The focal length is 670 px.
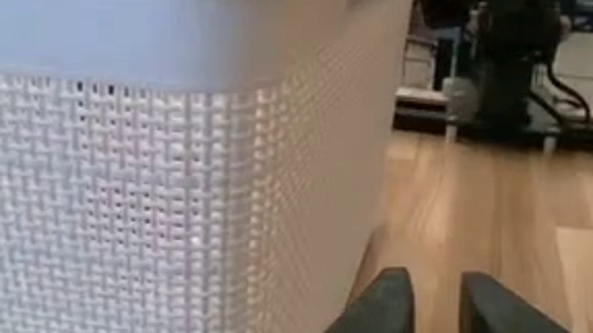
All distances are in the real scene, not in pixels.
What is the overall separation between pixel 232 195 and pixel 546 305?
1.011ft

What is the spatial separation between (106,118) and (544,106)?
2.068ft

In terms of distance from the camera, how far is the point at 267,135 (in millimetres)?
173

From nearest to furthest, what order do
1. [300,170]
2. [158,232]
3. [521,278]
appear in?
[158,232], [300,170], [521,278]

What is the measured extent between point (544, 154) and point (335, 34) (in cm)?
50.7

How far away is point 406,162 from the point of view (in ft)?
2.09

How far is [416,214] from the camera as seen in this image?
53.3cm

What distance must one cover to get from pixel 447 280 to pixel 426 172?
0.621ft

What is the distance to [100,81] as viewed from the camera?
16.3 centimetres

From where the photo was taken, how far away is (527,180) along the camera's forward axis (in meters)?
0.60

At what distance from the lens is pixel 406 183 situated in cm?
59.0

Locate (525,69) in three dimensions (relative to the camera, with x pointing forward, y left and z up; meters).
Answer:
(0.694, -0.245, 0.104)

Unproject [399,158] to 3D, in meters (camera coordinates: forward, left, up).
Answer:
(0.648, -0.102, 0.008)

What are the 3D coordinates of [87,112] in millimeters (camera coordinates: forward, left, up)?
(168, 49, 13)

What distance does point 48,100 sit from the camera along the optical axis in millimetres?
169

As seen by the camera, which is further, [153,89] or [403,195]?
[403,195]

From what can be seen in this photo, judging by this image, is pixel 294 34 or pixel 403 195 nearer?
pixel 294 34

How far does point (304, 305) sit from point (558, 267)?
263mm

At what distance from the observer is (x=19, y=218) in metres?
0.19

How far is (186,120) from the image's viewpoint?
6.44 inches

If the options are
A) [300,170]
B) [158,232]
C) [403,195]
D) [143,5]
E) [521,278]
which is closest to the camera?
[143,5]

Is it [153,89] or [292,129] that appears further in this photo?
[292,129]
